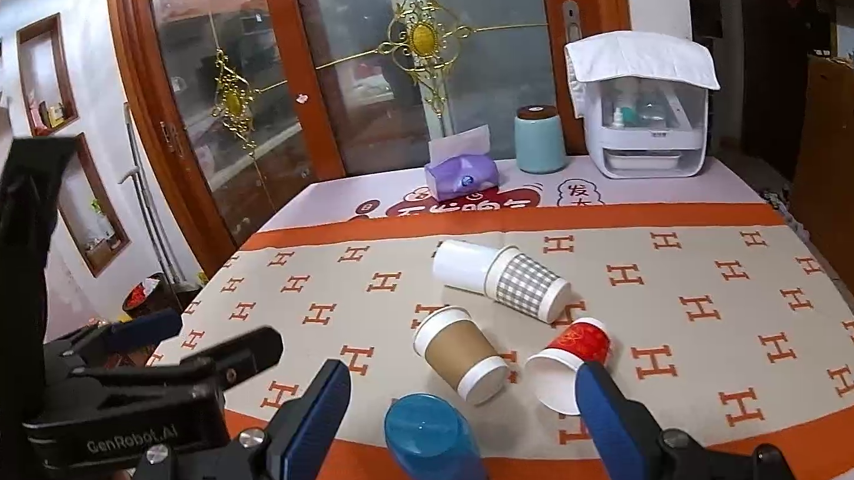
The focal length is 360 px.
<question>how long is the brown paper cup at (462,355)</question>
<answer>4.1 inches</answer>
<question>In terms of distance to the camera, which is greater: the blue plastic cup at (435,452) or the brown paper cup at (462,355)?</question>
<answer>the brown paper cup</answer>
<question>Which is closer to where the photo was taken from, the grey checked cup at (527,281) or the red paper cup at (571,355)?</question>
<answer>the red paper cup</answer>
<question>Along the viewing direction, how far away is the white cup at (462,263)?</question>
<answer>17.8 inches</answer>
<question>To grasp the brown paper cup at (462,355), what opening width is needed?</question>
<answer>2.3 inches</answer>
